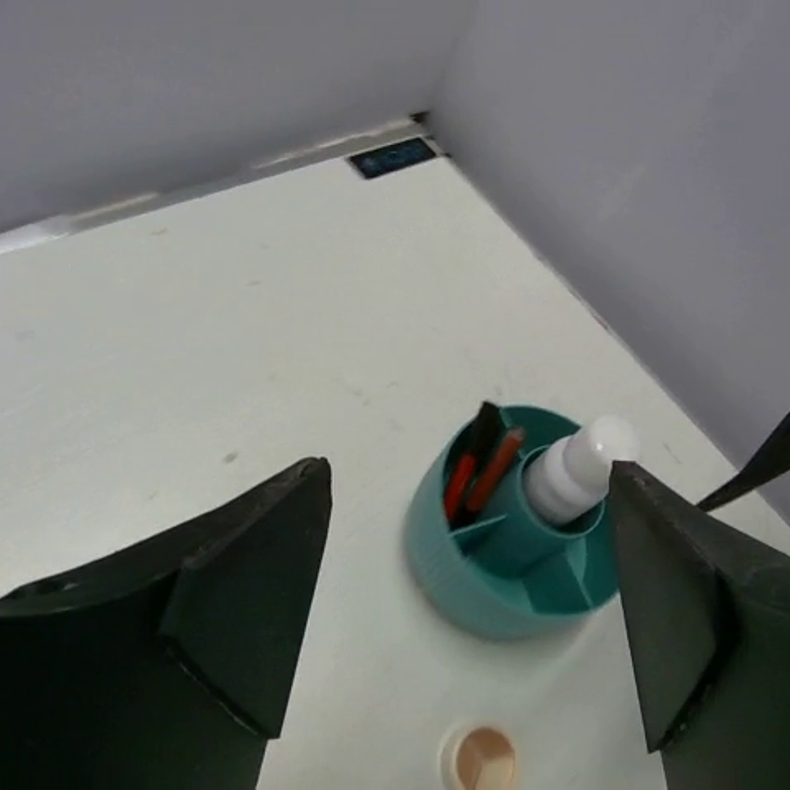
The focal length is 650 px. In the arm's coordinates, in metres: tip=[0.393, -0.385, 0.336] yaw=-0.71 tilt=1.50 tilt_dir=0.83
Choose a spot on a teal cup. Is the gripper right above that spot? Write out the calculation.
Teal cup: pixel (511, 576)
Where the gripper would land: (263, 699)
Gap right in the picture: about 0.149 m
Gap up in the picture: about 0.087 m
Picture right, in the arm's axes = (cos(yaw), sin(yaw)) = (cos(-0.71), sin(-0.71)) = (0.758, -0.652)
Picture up, in the arm's axes = (-sin(yaw), cos(yaw)) = (0.652, 0.758)
Move = gap right * picture right + gap up * picture up = 0.149 * (0.758, -0.652) + 0.087 * (0.652, 0.758) = (0.170, -0.031) m
New position = tip + move = (0.393, -0.385) + (0.170, -0.031) = (0.563, -0.416) m
Length of the move = sqrt(0.170^2 + (-0.031)^2) = 0.173 m
Lined up (within 0.02 m)? 0.173 >= 0.02, so no
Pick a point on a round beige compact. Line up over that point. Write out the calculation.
Round beige compact: pixel (478, 761)
Where the gripper would land: (263, 699)
Gap right in the picture: about 0.136 m
Gap up in the picture: about -0.028 m
Picture right, in the arm's axes = (cos(yaw), sin(yaw)) = (cos(-0.71), sin(-0.71)) = (0.758, -0.652)
Picture up, in the arm's axes = (-sin(yaw), cos(yaw)) = (0.652, 0.758)
Move = gap right * picture right + gap up * picture up = 0.136 * (0.758, -0.652) + (-0.028) * (0.652, 0.758) = (0.085, -0.110) m
New position = tip + move = (0.393, -0.385) + (0.085, -0.110) = (0.478, -0.495) m
Length of the move = sqrt(0.085^2 + (-0.110)^2) = 0.139 m
Lined up already (within 0.02 m)? 0.139 >= 0.02, so no
